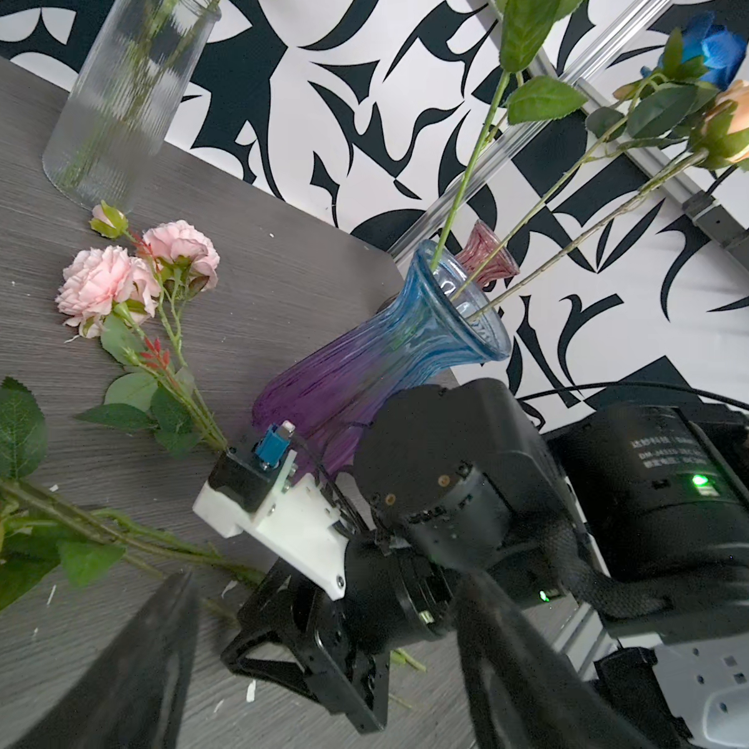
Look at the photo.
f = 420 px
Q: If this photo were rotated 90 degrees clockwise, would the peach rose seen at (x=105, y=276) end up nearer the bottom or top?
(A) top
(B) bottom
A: (A) top
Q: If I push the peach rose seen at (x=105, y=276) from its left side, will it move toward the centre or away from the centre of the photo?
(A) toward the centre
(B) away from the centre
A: (A) toward the centre
